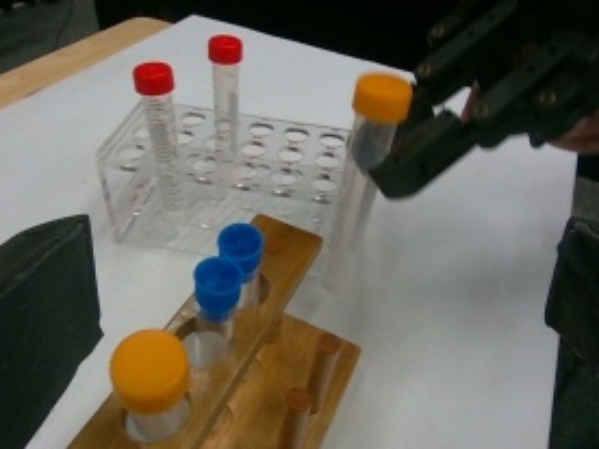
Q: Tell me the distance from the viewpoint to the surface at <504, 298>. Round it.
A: 13 in
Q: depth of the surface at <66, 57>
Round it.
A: 22 in
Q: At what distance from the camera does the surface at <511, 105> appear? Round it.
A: 7 in
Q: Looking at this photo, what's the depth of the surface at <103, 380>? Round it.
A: 10 in
